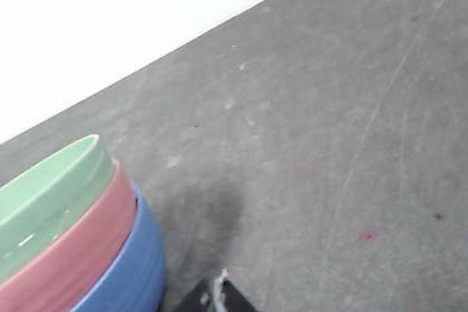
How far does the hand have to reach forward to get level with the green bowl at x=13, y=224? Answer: 0.091 m.
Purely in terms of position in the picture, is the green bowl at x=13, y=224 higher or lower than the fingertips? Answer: Higher.
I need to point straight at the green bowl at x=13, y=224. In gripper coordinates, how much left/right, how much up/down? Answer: Left 0.090 m, down 0.022 m.
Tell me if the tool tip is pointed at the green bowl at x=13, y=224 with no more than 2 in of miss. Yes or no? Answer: No.
